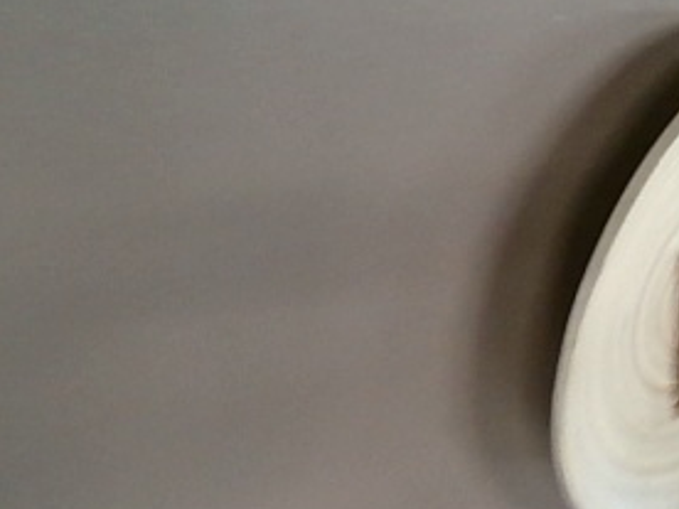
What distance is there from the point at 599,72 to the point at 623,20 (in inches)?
0.97

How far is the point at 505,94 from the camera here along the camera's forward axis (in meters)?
0.403

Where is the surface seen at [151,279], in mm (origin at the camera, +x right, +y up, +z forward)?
(-63, -9, 338)

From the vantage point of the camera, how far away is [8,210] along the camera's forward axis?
11.97 inches

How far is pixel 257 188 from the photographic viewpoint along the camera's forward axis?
1.148 feet

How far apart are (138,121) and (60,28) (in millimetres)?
36

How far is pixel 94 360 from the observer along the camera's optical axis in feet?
1.100

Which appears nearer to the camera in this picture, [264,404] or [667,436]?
[264,404]

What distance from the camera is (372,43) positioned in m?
0.358

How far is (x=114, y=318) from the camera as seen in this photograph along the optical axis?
33.5cm

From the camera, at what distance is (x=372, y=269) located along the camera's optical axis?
0.393 metres

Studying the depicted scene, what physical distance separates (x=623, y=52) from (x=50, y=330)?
0.902ft

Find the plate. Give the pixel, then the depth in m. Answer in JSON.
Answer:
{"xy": [650, 448], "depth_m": 0.525}

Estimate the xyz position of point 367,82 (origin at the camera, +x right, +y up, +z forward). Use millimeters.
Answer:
(11, 62, 362)

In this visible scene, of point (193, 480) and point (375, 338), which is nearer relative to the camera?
point (193, 480)

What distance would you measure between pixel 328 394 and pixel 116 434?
0.298 ft

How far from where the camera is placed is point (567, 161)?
1.437 ft

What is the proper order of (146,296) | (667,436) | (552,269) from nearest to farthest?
(146,296) → (552,269) → (667,436)
